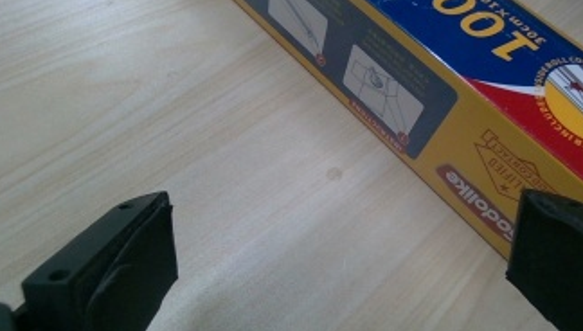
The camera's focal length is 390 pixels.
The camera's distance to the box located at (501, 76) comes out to 12.0 centimetres.
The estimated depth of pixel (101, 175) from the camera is 14.8 centimetres.
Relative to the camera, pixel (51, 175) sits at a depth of 14.7 centimetres.
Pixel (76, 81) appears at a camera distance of 16.8 centimetres.
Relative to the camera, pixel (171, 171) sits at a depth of 15.2 centimetres.
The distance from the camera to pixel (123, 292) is 7.2 centimetres.
